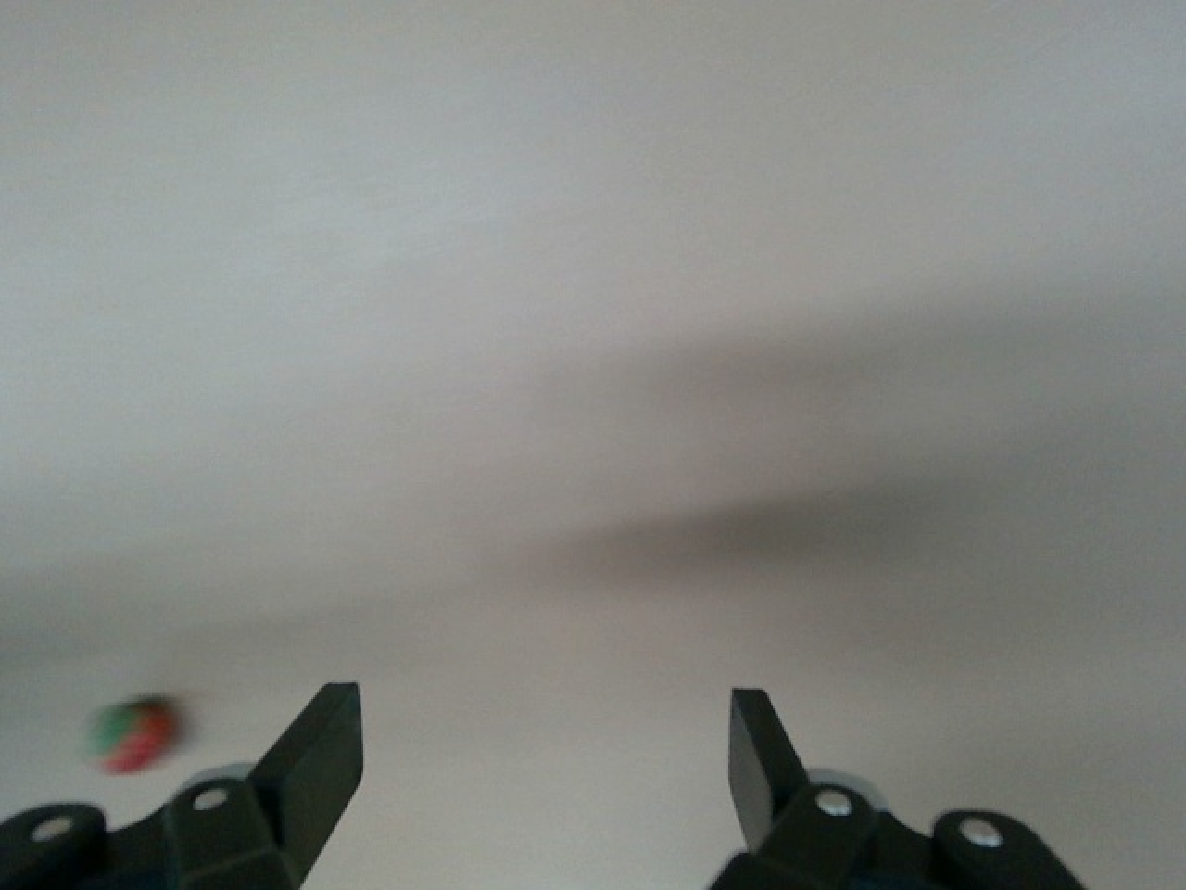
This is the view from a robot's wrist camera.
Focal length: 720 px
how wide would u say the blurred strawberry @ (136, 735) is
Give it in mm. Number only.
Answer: 45
